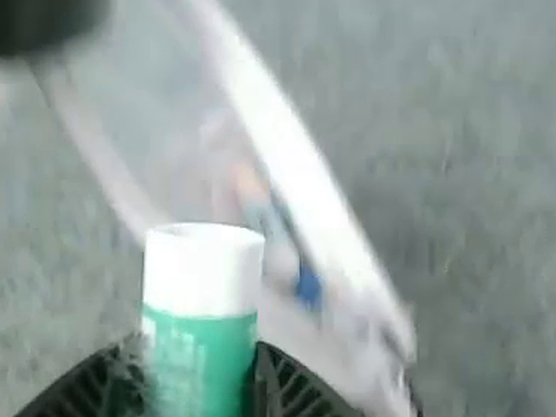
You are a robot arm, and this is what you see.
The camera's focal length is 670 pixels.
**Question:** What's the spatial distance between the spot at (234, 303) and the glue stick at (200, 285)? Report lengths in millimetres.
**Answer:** 8

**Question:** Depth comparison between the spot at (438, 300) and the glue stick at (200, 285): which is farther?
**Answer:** spot at (438, 300)

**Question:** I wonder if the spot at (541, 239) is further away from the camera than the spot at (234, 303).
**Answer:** yes

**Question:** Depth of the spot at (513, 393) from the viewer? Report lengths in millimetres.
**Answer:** 318

